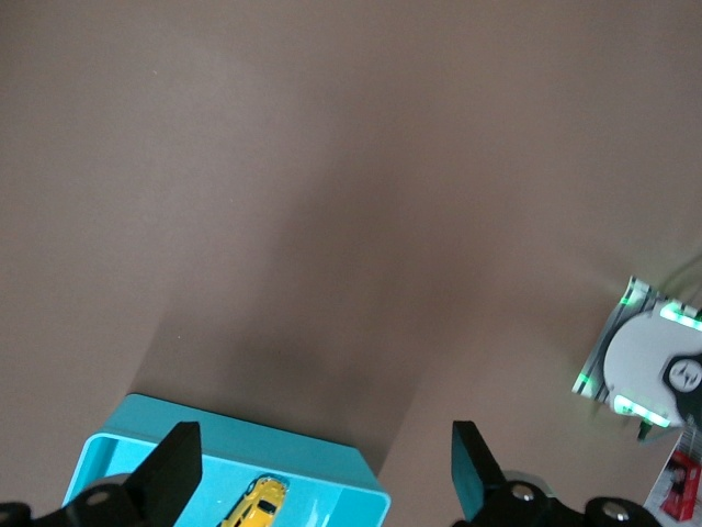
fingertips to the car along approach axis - 13 inches
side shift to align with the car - 4 inches to the left
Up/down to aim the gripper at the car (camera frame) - down
